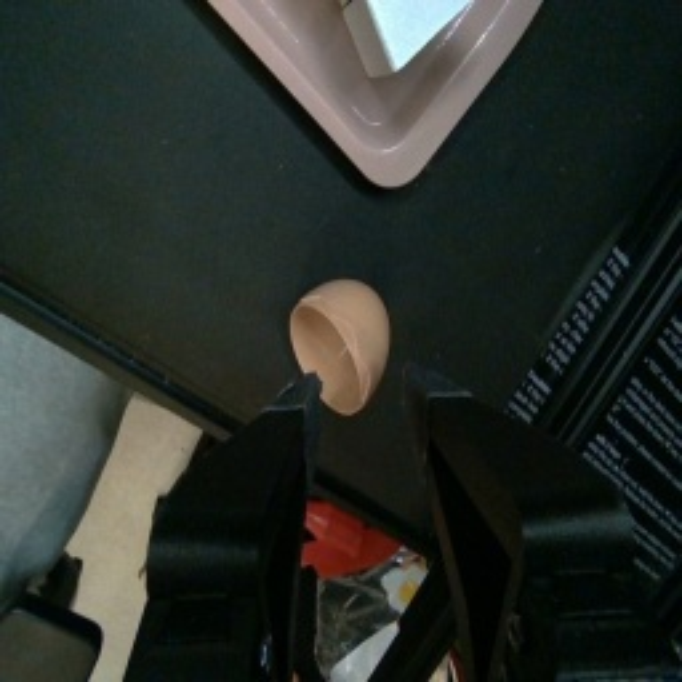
Estimate the camera's range to the spot at column 241, row 470. Give it in inches.
=> The spot at column 241, row 470 sits 4 inches from the camera.
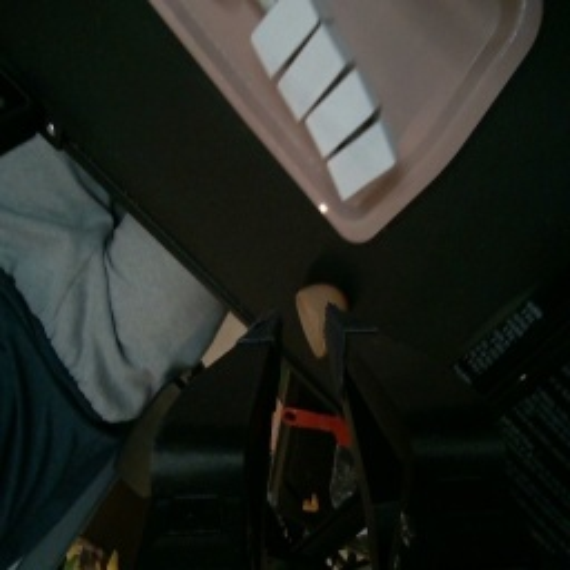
Estimate the camera's range to the pink tray at column 424, row 114. Give it in inches.
=> The pink tray at column 424, row 114 sits 9 inches from the camera.
